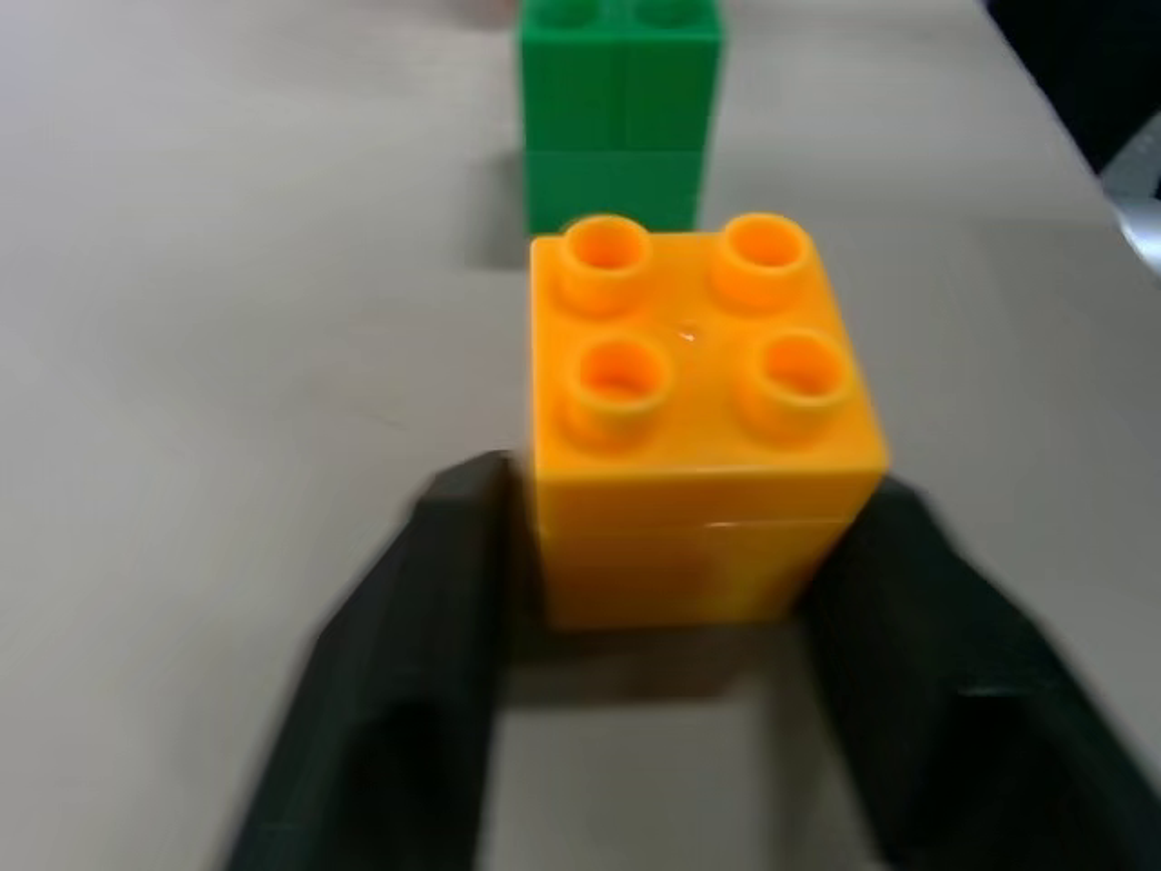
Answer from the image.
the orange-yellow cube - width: 33 mm
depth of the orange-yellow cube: 69 mm
